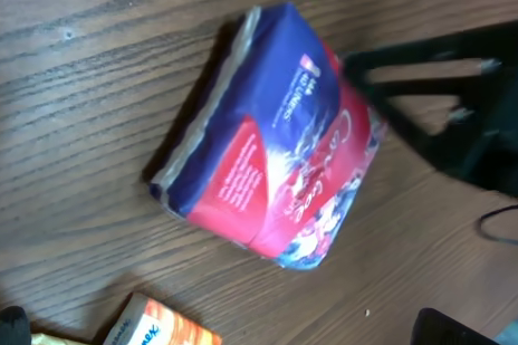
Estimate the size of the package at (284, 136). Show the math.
Physical size ~ 12.7 cm
Edge pixels: (227, 237), (332, 53)
Size in the image = sqrt((332 - 227)**2 + (237 - 53)**2) = 212 px
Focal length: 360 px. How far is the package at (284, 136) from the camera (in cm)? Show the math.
Distance from the camera = focal length * physical size / size in the image = 360 * 12.7 / 212 = 21.6 cm
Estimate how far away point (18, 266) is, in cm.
20.1
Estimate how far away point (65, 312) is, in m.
0.220
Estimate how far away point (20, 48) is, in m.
0.181
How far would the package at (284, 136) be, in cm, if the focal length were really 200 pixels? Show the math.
Distance from the camera = focal length * physical size / size in the image = 200 * 12.7 / 212 = 12.0 cm
